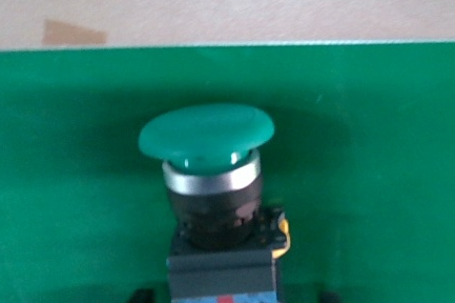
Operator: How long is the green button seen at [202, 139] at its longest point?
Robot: 4.0 cm
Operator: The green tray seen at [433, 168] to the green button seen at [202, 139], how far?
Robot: 8.0 cm
